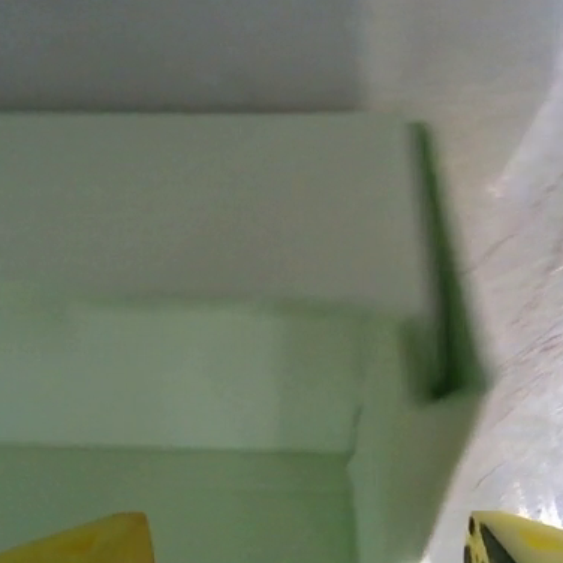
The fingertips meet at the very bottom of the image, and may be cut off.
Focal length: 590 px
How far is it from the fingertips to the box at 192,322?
1.7 inches
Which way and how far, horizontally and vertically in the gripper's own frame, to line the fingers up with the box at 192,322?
0.8 inches left / 1.0 inches up
